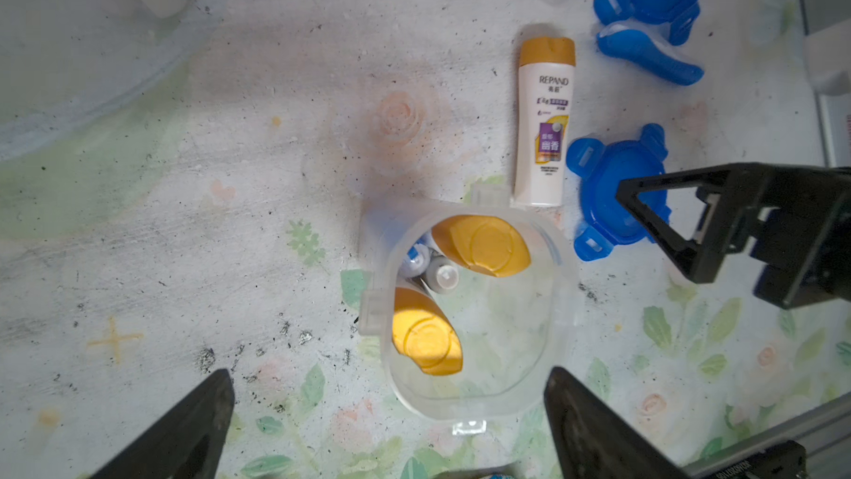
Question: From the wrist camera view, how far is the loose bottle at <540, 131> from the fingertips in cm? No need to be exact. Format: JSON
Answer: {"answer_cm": 21}

